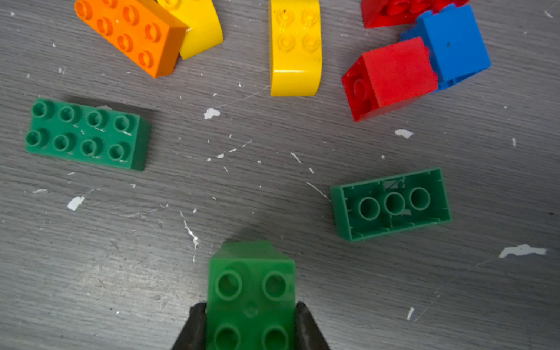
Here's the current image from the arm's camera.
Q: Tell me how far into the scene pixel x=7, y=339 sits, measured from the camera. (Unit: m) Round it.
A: 0.14 m
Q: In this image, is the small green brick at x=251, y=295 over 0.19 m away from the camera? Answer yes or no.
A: no
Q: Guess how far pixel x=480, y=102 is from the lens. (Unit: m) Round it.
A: 0.20 m
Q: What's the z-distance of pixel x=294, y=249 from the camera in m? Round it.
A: 0.17 m
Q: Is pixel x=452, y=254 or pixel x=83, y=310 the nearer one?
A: pixel x=83, y=310
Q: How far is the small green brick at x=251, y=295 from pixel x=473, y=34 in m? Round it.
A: 0.18 m
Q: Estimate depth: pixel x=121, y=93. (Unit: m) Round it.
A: 0.16 m
